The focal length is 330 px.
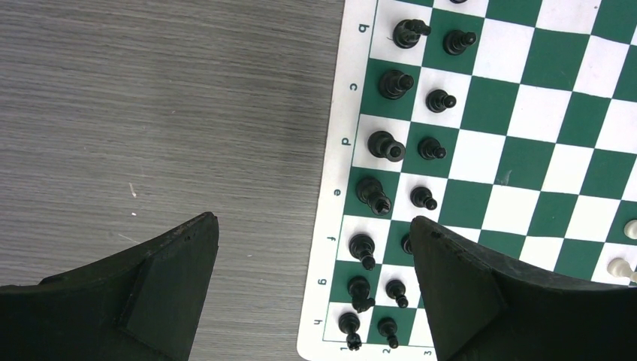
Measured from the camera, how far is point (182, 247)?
111 millimetres

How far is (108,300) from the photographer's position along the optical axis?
0.072m

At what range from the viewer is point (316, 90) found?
21.9 cm

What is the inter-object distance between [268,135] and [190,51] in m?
0.072

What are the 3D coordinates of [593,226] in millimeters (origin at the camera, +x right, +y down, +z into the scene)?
(224, 36, 261)

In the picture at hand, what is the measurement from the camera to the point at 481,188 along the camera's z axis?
0.803ft

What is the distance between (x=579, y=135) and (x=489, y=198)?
0.080 meters

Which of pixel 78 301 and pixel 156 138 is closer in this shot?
pixel 78 301

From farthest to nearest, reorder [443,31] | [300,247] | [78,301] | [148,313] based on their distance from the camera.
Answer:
[300,247], [443,31], [148,313], [78,301]

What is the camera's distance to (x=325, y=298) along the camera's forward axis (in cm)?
25.9

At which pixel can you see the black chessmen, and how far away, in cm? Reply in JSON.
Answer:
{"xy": [387, 145], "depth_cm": 19.9}

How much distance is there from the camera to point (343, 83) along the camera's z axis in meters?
0.218

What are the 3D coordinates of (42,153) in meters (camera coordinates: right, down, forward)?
(-0.185, -0.020, 0.215)

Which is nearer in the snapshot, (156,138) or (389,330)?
(156,138)

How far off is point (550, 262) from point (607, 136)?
0.106 m

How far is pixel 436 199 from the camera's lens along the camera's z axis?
0.245 m

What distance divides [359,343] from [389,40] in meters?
0.218

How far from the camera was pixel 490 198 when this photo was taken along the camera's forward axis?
0.813 feet
